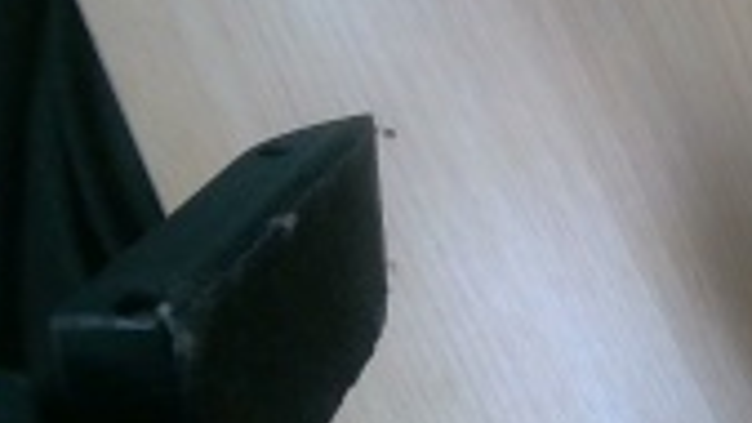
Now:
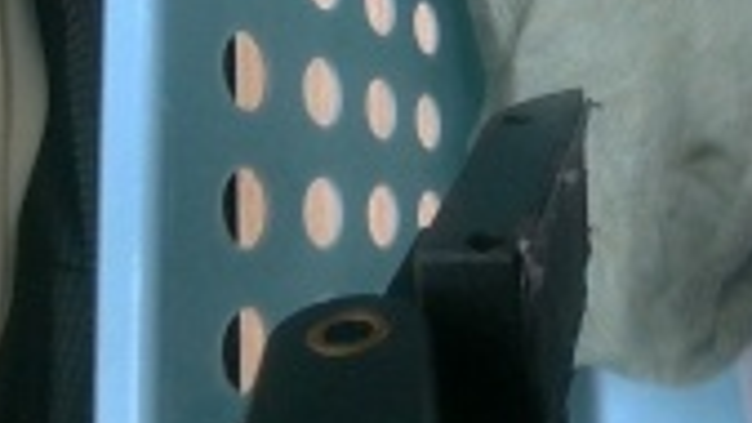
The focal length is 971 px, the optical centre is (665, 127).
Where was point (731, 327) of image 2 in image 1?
out of view
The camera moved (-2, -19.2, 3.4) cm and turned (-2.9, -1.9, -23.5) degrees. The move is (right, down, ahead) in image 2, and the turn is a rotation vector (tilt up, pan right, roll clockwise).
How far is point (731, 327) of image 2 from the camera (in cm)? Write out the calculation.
Match in image 1: out of view, so can't triangulate
Depth by eye ≈ 11.4 cm
